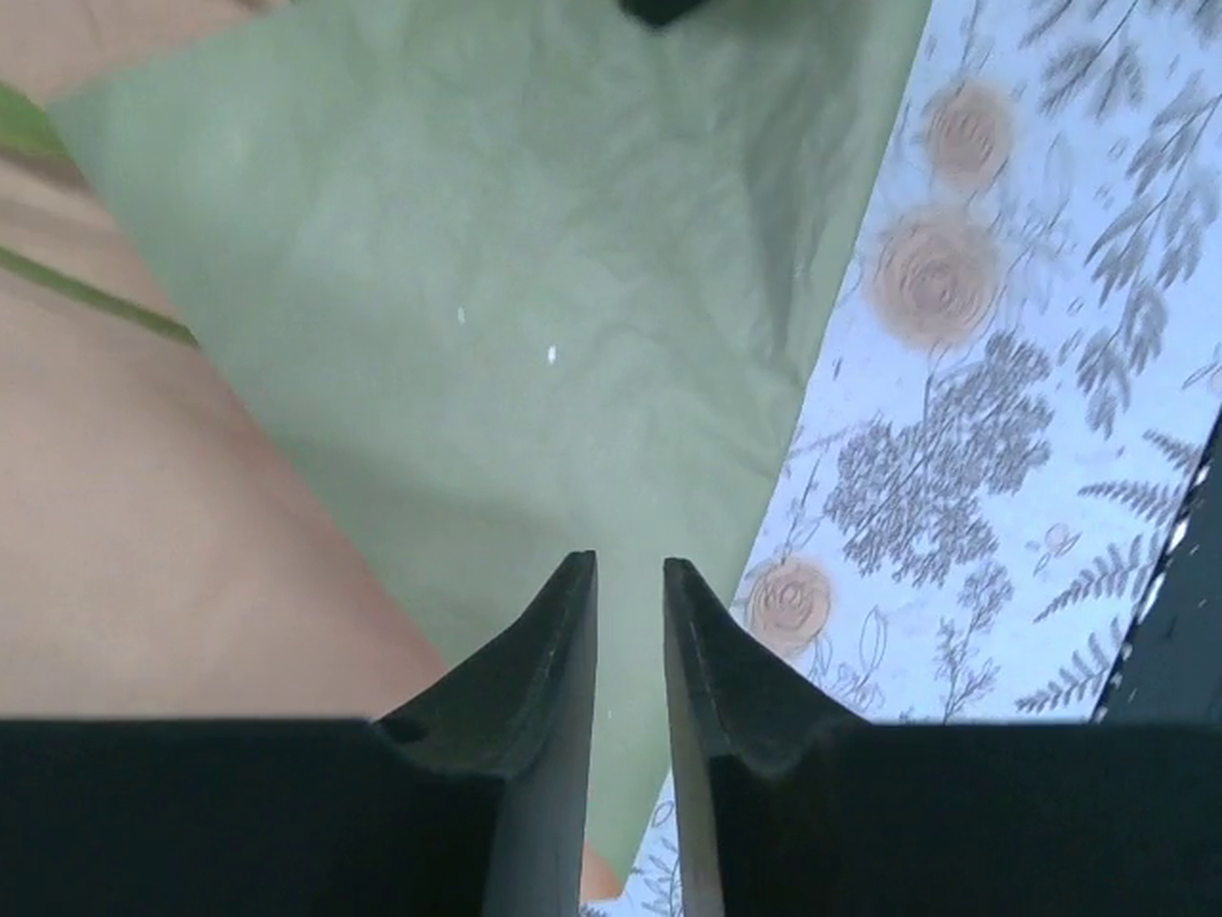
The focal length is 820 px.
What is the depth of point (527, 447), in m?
0.230
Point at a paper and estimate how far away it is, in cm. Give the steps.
Location: (487, 211)
Endpoints: (116, 217), (787, 438)
Span in the image = sqrt((787 - 116)^2 + (438 - 217)^2) = 706 px
Actual span: about 18.8 cm
Distance from the camera = focal length * actual span / span in the image = 820 * 18.8 / 706 = 21.8 cm
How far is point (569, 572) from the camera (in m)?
0.133
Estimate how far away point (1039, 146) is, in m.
0.242
